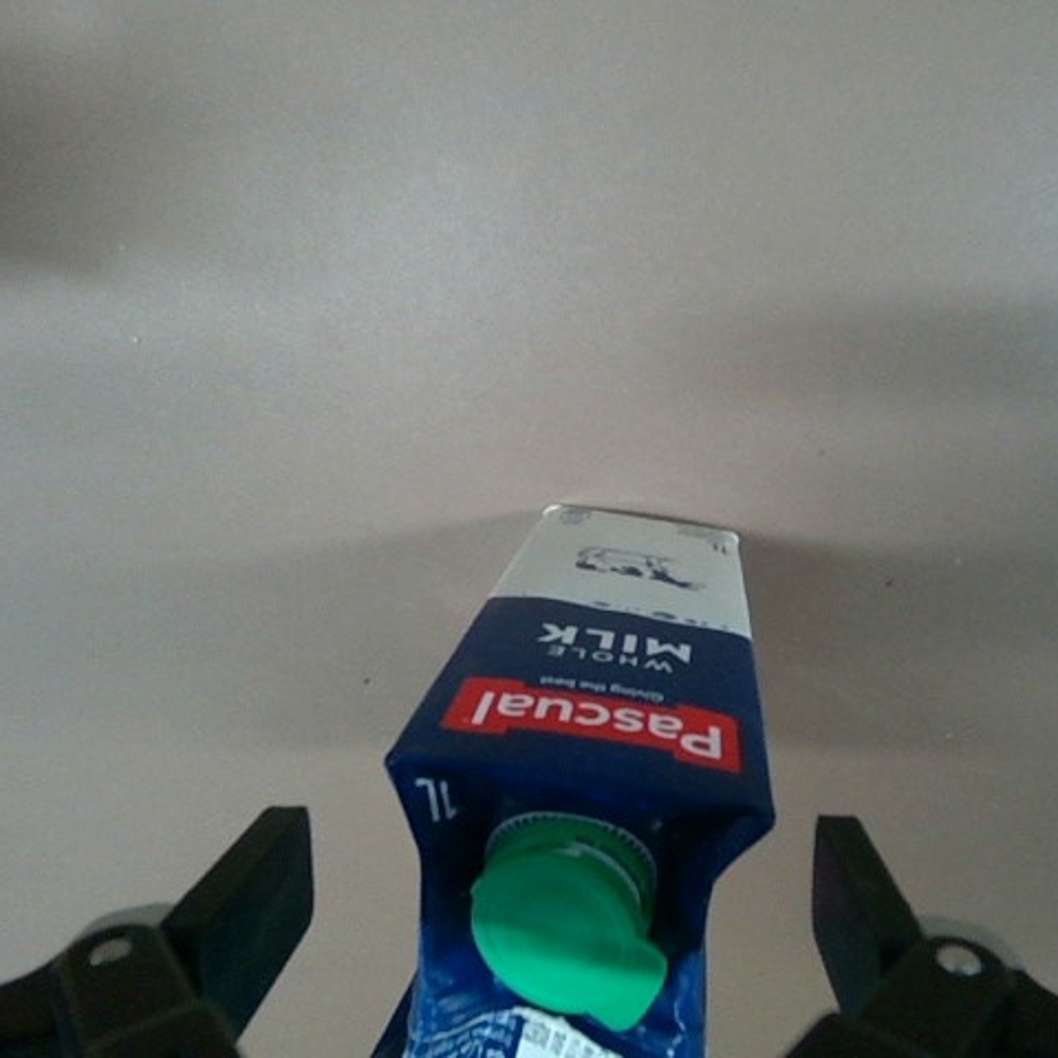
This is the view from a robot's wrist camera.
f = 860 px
A grasp on the green screw cap requires a jaw opening of about 3.3 centimeters.
The distance from the milk carton near (591, 750) to the green screw cap near (560, 922) is 3.0 centimeters.
Seen from the camera, the green screw cap lies at a depth of 14.5 centimeters.
